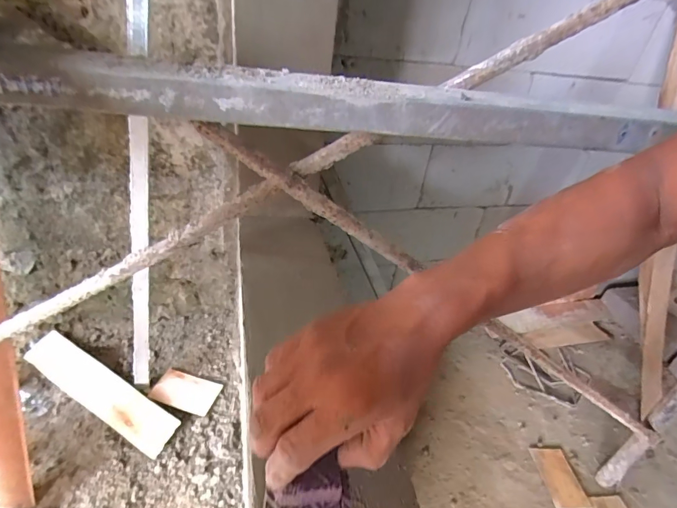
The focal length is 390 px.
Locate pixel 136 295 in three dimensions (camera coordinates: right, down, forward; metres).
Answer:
(-0.518, 0.107, 1.009)

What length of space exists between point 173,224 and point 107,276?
605mm

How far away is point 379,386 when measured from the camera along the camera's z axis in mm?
249

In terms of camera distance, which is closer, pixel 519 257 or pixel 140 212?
pixel 519 257

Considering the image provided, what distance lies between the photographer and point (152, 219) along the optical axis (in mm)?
1100

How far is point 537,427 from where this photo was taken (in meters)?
1.19

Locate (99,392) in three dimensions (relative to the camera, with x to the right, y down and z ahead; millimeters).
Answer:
(-663, 383, 1093)

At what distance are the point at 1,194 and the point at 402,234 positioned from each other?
1.05m

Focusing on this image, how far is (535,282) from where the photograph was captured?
0.30m

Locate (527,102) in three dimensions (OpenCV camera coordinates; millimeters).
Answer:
(506, -406, 1056)

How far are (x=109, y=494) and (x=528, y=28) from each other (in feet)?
4.85

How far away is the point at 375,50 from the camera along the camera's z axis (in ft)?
2.88

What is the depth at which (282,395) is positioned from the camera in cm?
26.0

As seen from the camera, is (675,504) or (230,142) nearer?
(230,142)

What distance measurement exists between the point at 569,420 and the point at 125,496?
1.25m

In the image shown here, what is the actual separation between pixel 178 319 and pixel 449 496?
95.1 cm

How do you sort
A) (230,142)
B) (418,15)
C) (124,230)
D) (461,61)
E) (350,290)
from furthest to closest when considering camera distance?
(350,290), (124,230), (461,61), (418,15), (230,142)

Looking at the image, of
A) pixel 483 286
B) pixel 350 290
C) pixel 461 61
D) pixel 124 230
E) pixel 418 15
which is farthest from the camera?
pixel 350 290

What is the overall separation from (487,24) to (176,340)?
122.7 cm

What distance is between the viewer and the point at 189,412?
1.08 m

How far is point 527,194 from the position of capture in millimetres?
1281

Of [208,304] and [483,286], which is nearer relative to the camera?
[483,286]

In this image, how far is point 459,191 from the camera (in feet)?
3.88
